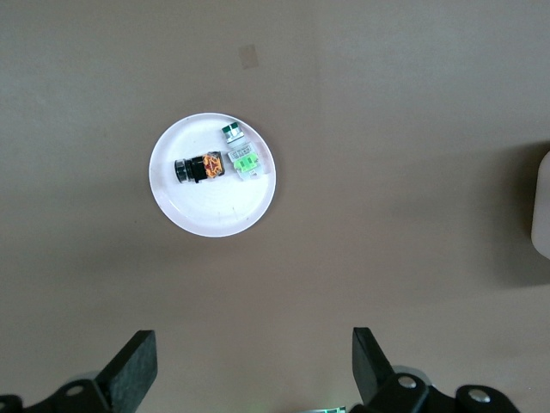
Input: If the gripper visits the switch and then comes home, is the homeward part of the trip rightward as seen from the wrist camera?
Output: Yes
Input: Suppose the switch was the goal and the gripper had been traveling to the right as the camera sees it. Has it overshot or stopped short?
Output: Overshot
